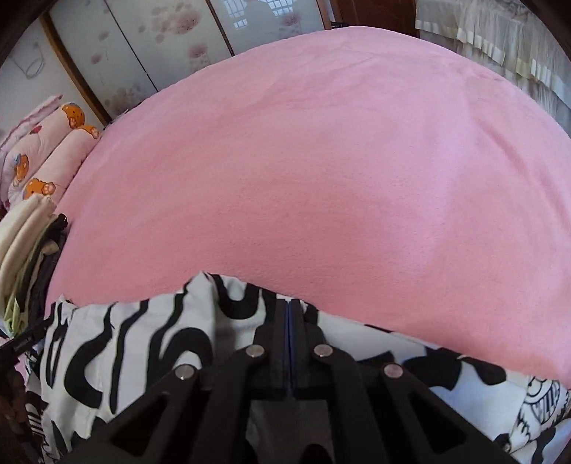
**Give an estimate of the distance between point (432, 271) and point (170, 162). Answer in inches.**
12.2 in

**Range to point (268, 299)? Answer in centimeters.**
11.8 cm

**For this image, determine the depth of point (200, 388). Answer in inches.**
2.3 in

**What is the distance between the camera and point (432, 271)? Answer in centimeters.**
9.7 cm

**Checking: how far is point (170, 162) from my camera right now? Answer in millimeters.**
270 mm

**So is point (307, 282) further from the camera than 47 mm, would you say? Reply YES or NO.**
YES

